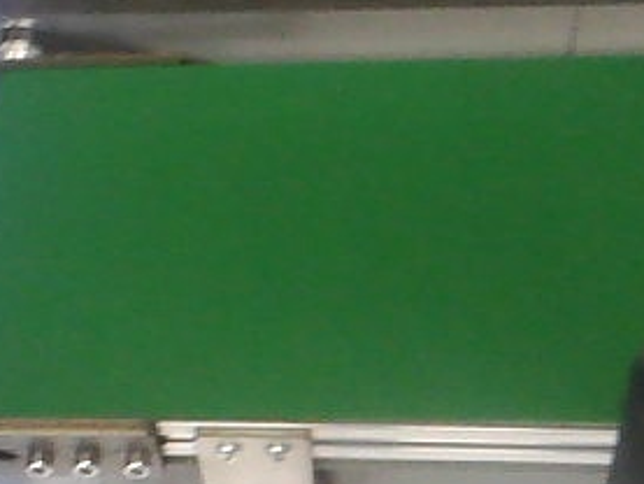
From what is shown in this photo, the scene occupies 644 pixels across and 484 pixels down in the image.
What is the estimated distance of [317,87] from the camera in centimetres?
41.2

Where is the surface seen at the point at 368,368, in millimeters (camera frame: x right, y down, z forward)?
(14, 37, 342)

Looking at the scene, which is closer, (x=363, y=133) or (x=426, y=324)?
(x=426, y=324)

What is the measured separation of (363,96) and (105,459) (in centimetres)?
15.7

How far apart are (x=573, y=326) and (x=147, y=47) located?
213 mm

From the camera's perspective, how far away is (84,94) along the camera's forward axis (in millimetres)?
412

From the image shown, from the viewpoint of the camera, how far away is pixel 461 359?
0.344 metres

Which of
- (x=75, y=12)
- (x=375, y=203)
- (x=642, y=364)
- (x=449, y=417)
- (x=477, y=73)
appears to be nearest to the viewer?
(x=642, y=364)

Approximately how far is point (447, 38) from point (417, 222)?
0.405 ft

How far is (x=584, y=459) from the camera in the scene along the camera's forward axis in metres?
0.340

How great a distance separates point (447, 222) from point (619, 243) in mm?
53

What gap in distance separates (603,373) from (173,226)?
14.2 centimetres

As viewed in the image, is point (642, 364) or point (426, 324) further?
point (426, 324)

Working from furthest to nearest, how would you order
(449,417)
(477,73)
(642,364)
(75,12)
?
(75,12) > (477,73) > (449,417) > (642,364)

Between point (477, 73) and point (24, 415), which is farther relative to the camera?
point (477, 73)

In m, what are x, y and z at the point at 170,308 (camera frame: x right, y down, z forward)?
(-0.047, 0.021, 0.357)

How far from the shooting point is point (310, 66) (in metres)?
0.418

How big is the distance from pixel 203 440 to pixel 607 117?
0.179 m

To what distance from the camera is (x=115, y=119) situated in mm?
404

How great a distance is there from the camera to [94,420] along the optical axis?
33.3 cm

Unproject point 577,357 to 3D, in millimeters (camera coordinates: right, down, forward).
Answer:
(75, 33, 344)

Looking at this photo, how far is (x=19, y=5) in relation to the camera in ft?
1.498

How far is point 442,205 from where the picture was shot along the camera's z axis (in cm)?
37.9
